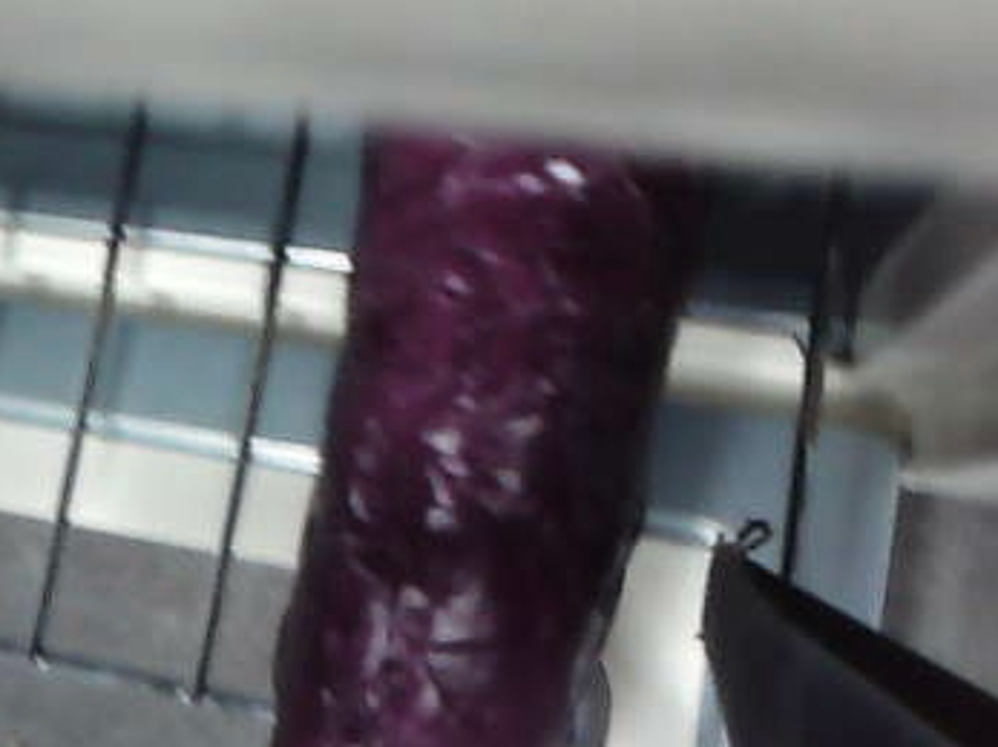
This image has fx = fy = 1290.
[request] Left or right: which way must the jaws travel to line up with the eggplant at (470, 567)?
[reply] right
